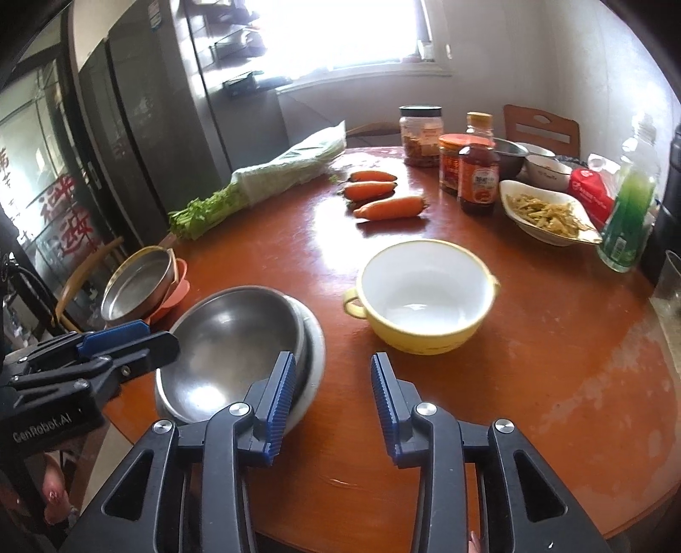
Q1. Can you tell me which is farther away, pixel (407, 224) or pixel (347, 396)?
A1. Looks like pixel (407, 224).

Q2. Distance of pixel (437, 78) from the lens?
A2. That's 0.895 m.

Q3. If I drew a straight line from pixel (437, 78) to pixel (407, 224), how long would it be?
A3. They're about 1.166 m apart.

